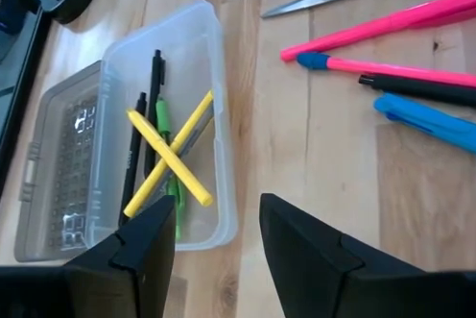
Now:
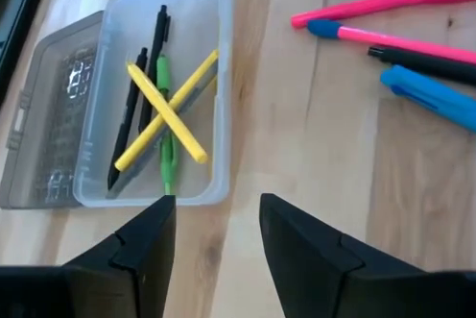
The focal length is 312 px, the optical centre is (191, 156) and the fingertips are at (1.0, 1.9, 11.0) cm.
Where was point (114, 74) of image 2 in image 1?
[116, 121]
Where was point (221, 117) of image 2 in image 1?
[221, 158]
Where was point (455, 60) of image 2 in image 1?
[445, 83]
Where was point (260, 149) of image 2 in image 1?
[264, 185]
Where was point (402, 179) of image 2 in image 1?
[409, 205]
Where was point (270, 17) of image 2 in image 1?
[260, 52]
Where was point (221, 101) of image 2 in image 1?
[220, 142]
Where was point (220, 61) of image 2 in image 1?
[215, 101]
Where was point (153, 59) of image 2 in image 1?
[152, 103]
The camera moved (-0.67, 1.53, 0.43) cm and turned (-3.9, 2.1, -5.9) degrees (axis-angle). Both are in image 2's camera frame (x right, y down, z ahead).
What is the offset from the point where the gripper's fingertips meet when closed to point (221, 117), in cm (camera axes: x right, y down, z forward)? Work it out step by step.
Same point in image 1: (221, 158)
Lens distortion: small
Corrected for the turn = (221, 158) rotated by (3.9, -2.1, 5.9) degrees = (210, 139)
Parallax in y = 139 - 117 = 22 px
Pixels from centre = 139 - 156 = -17 px
Depth = (focal length * move down - pixels from centre * move ahead) / parallax = (312 * 1.53 - (-17) * 0.43) / 22 = (477.36 - (-7.31)) / 22 = 484.67 / 22 = 22.0 cm
Right of the camera = (x - centre x) * depth / focal length = (221 - 191) * 22.0 / 312 = 2.1 cm
Down from the camera = (y - centre y) * depth / focal length = (117 - 156) * 22.0 / 312 = -2.8 cm
From the fingertips = (right, down, depth) - fingertips = (2.1, -2.8, 22.0) - (1.0, 1.9, 11.0) = (1.1, -4.7, 11.0) cm
If I closed now, would that point be between the fingertips? no
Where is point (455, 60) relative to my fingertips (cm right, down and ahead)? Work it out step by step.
Same point in image 1: (445, 83)
Lens distortion: small
Corrected for the turn = (445, 83) rotated by (3.9, -2.1, 5.9) degrees = (437, 89)
Parallax in y = 89 - 60 = 29 px
Pixels from centre = 89 - 156 = -67 px
Depth = (focal length * move down - pixels from centre * move ahead) / parallax = (312 * 1.53 - (-67) * 0.43) / 29 = (477.36 - (-28.81)) / 29 = 506.17 / 29 = 17.5 cm
Right of the camera: about 15.0 cm
Down from the camera: about -5.4 cm
From the fingertips = (right, down, depth) - fingertips = (15.0, -5.4, 17.5) - (1.0, 1.9, 11.0) = (14.0, -7.3, 6.5) cm
If I closed now, would that point be between the fingertips? no
